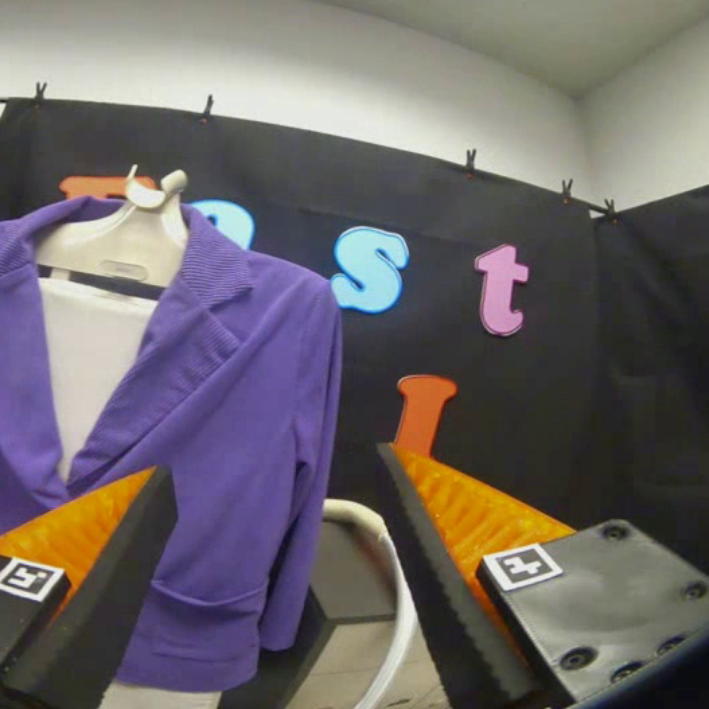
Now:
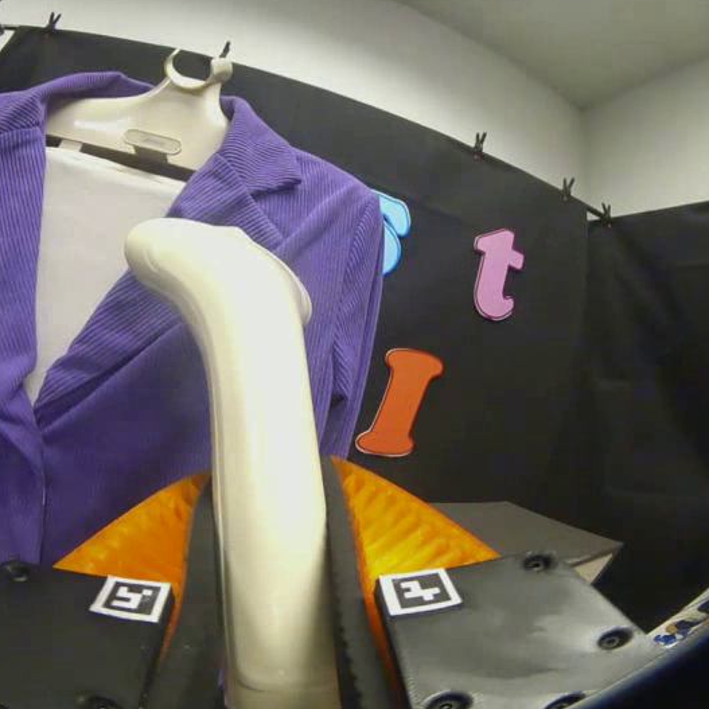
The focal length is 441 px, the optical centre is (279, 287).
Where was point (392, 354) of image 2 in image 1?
[404, 382]
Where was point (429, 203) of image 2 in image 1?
[425, 231]
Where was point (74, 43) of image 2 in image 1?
[65, 112]
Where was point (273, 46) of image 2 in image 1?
[258, 89]
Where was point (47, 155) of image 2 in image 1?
[42, 288]
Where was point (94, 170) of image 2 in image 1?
[81, 298]
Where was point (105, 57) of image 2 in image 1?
[97, 121]
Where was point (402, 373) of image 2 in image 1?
[416, 399]
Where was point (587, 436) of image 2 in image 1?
[613, 436]
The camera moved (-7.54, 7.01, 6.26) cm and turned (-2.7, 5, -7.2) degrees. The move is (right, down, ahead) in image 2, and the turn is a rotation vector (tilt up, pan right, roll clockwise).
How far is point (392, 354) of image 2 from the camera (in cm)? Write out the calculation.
In image 1: (404, 382)
Lens distortion: too large to triangulate
Estimated depth: about 99.9 cm
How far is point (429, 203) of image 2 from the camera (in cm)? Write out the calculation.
In image 1: (425, 231)
Lens distortion: too large to triangulate
Estimated depth: about 111.5 cm
